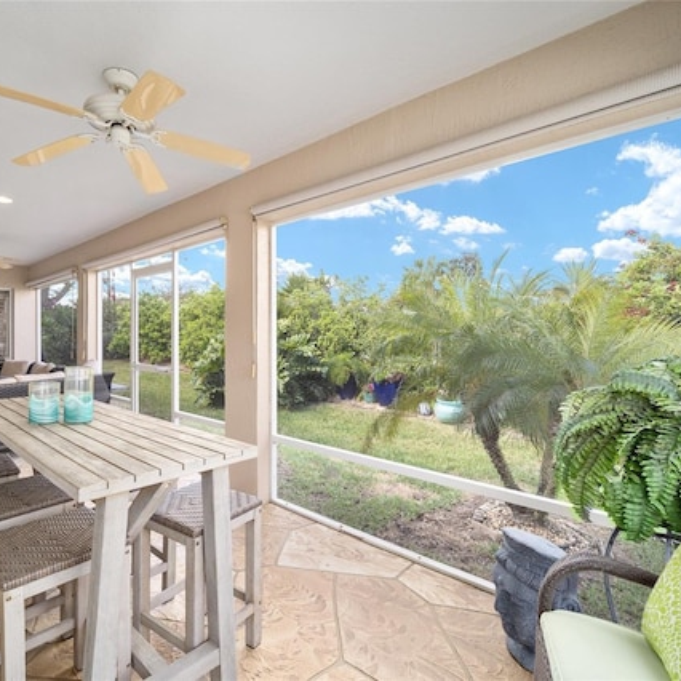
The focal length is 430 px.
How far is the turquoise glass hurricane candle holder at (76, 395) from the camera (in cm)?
172.0
